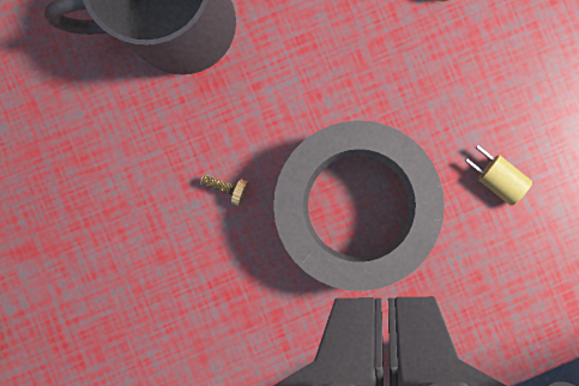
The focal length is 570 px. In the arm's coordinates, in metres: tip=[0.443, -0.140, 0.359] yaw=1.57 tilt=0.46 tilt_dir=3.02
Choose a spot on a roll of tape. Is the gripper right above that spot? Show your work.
Roll of tape: at (416, 190)
Going straight down, the gripper lands at: (357, 238)
Error right in the picture ~ 0.040 m
Error up in the picture ~ 0.034 m
Picture right, in the arm's axes = (cos(yaw), sin(yaw)) = (cos(1.57), sin(1.57)) = (0.001, 1.000)
Picture up, in the arm's axes = (-sin(yaw), cos(yaw)) = (-1.000, 0.001)
Move = error right * picture right + error up * picture up = 0.040 * (0.001, 1.000) + 0.034 * (-1.000, 0.001) = (-0.034, 0.040) m
Target = tip + move = (0.443, -0.140) + (-0.034, 0.040) = (0.409, -0.100) m
Distance to move = sqrt((-0.034)**2 + 0.040**2) = 0.052 m
Lined up (within 0.02 m)? 0.052 >= 0.02, so no
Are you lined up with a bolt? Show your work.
Bolt: at (228, 188)
Going straight down, the gripper lands at: (357, 238)
Error right in the picture ~ -0.093 m
Error up in the picture ~ 0.039 m
Picture right, in the arm's axes = (cos(yaw), sin(yaw)) = (cos(1.57), sin(1.57)) = (0.001, 1.000)
Picture up, in the arm's axes = (-sin(yaw), cos(yaw)) = (-1.000, 0.001)
Move = error right * picture right + error up * picture up = -0.093 * (0.001, 1.000) + 0.039 * (-1.000, 0.001) = (-0.039, -0.093) m
Target = tip + move = (0.443, -0.140) + (-0.039, -0.093) = (0.404, -0.233) m
Distance to move = sqrt((-0.039)**2 + (-0.093)**2) = 0.101 m
Lined up (within 0.02 m)? 0.101 >= 0.02, so no
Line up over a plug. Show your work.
Plug: at (502, 179)
Going straight down, the gripper lands at: (357, 238)
Error right in the picture ~ 0.106 m
Error up in the picture ~ 0.042 m
Picture right, in the arm's axes = (cos(yaw), sin(yaw)) = (cos(1.57), sin(1.57)) = (0.001, 1.000)
Picture up, in the arm's axes = (-sin(yaw), cos(yaw)) = (-1.000, 0.001)
Move = error right * picture right + error up * picture up = 0.106 * (0.001, 1.000) + 0.042 * (-1.000, 0.001) = (-0.042, 0.106) m
Target = tip + move = (0.443, -0.140) + (-0.042, 0.106) = (0.401, -0.034) m
Distance to move = sqrt((-0.042)**2 + 0.106**2) = 0.114 m
Lined up before moving (within 0.02 m)? 0.114 >= 0.02, so no
